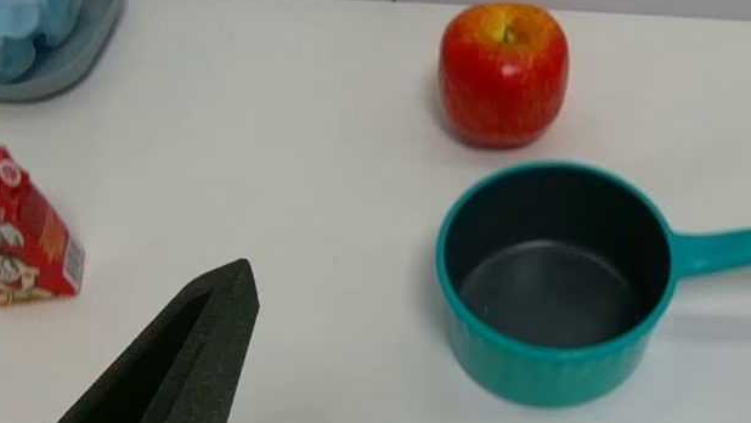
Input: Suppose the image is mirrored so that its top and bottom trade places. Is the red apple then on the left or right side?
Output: Right.
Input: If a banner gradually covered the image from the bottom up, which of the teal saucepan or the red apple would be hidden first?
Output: The teal saucepan.
